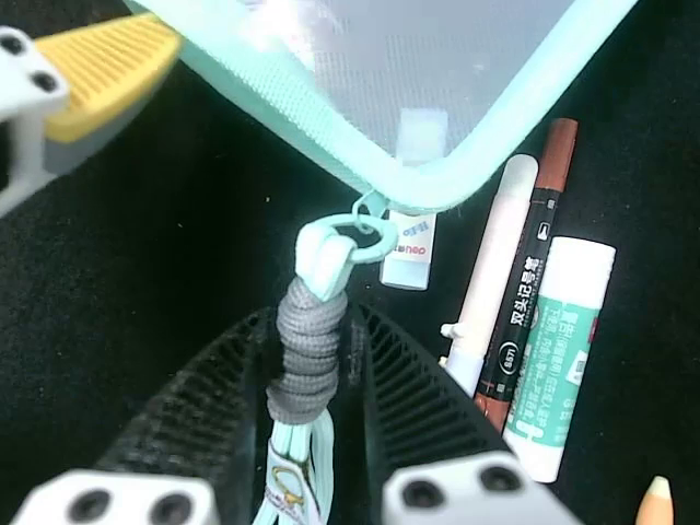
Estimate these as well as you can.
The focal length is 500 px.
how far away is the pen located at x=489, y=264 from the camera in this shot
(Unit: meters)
roughly 0.173 m
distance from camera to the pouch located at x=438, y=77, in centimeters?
roughly 18.1 cm
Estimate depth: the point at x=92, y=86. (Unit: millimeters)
roughly 128 mm
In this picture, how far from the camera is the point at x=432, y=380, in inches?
roughly 4.1 in
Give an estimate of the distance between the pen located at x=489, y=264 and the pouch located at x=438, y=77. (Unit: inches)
roughly 2.8 in
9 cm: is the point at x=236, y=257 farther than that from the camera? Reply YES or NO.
YES
